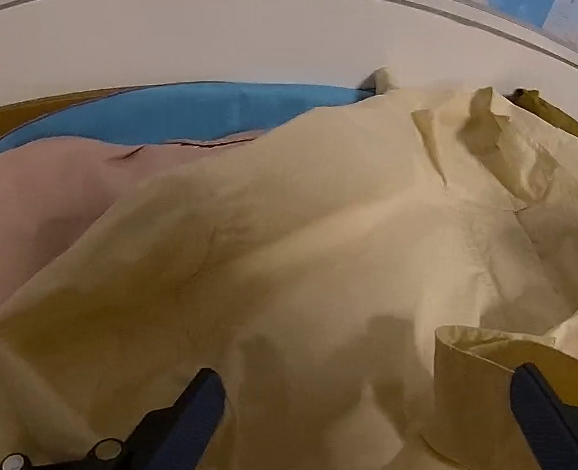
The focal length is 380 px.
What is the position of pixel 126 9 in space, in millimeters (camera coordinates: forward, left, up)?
(232, 129, 168)

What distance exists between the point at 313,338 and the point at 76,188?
6.46 inches

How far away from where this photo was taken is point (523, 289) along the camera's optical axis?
8.61 inches

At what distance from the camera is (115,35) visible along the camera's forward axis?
24.5cm

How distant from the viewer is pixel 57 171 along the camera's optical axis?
0.218 metres

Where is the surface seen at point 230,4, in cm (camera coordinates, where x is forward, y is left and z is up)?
(24.3, 5.1, 16.9)

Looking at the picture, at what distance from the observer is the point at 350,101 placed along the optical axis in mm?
306

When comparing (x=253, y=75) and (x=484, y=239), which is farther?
(x=253, y=75)

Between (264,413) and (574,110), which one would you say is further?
(574,110)

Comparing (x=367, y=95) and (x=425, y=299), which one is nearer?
(x=425, y=299)

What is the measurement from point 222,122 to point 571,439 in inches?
11.85

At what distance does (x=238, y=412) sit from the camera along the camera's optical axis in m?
0.154

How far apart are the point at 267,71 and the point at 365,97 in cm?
8.7

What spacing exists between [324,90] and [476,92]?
147 mm

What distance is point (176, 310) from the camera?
17.3cm

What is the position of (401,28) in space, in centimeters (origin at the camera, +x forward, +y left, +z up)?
(26.8, -8.3, 17.0)

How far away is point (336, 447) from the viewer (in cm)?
14.4

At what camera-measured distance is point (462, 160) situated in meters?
0.277

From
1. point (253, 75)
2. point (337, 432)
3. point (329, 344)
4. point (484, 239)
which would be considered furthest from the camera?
point (253, 75)

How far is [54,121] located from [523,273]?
39.0 centimetres

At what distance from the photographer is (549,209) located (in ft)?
0.828

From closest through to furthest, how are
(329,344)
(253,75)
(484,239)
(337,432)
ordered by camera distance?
(337,432) < (329,344) < (484,239) < (253,75)

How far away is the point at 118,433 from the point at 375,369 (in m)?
0.121
